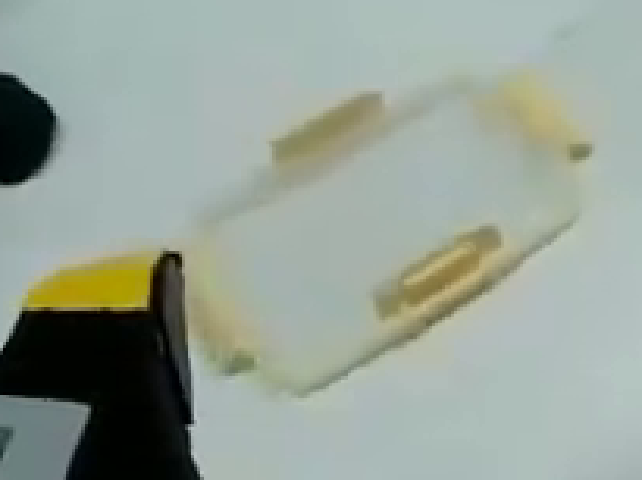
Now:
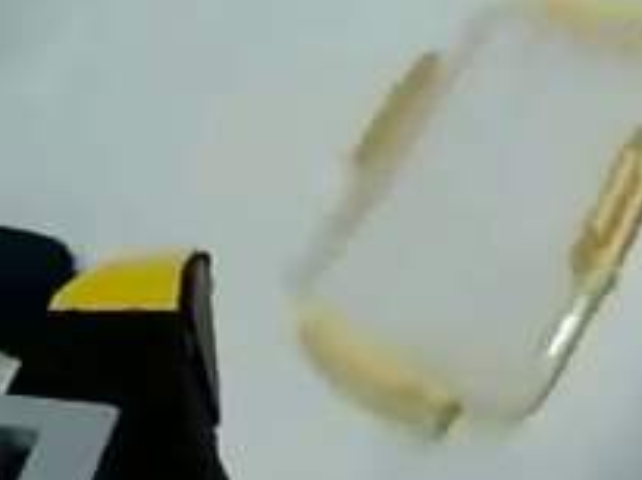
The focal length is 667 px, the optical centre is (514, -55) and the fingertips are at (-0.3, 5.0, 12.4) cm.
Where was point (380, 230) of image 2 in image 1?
[278, 214]
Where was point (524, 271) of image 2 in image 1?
[345, 292]
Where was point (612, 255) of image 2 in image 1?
[420, 313]
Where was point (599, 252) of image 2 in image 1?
[406, 305]
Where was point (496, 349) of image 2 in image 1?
[306, 338]
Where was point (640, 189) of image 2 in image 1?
[470, 275]
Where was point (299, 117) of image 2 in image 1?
[269, 100]
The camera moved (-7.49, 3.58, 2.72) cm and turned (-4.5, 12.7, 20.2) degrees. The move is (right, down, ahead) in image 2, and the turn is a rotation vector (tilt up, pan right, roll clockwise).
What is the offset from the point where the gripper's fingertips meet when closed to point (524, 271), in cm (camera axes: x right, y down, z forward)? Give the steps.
Match in image 1: (345, 292)
Lens distortion: noticeable, but triangulation still works here
Corrected for the turn = (345, 292) rotated by (4.5, -12.7, -20.2) degrees = (319, 311)
Shift in x = 319 - 524 = -205 px
Pixels from centre = 319 - 514 = -195 px
Depth = (focal length × move right - pixels from centre × move ahead) / shift = (667 × (-7.49) - (-195) × 2.72) / (-205) = (-4995.83 - (-530.4)) / (-205) = -4465.43 / (-205) = 21.8 cm
Right of the camera ≈ 0.4 cm
Down from the camera ≈ 11.6 cm
Offset = (right, down, depth) - fingertips = (0.4, 11.6, 21.8) - (-0.3, 5.0, 12.4) = (0.7, 6.6, 9.4) cm
Between the fingers? no
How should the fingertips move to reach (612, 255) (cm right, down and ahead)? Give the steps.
Match in image 1: (420, 313)
Lens distortion: noticeable, but triangulation still works here
Corrected for the turn = (420, 313) rotated by (4.5, -12.7, -20.2) degrees = (399, 294)
Shift in x = 399 - 612 = -213 px
Pixels from centre = 399 - 514 = -115 px
Depth = (focal length × move right - pixels from centre × move ahead) / shift = (667 × (-7.49) - (-115) × 2.72) / (-213) = (-4995.83 - (-312.8)) / (-213) = -4683.03 / (-213) = 22.0 cm
Right of the camera ≈ 3.5 cm
Down from the camera ≈ 11.2 cm
Offset = (right, down, depth) - fingertips = (3.5, 11.2, 22.0) - (-0.3, 5.0, 12.4) = (3.8, 6.2, 9.6) cm
Between the fingers? no
